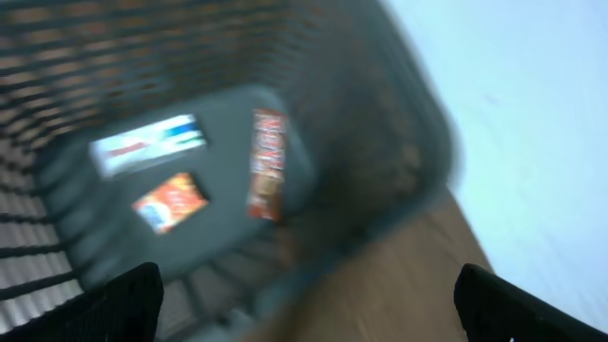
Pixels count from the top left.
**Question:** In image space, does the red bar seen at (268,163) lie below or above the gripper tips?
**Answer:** above

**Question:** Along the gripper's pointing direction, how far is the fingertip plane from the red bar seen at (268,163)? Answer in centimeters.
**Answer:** 36.4 centimeters

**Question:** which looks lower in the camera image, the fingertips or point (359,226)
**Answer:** the fingertips

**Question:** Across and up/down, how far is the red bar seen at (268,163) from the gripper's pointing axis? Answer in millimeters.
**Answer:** left by 58 millimeters and down by 128 millimeters

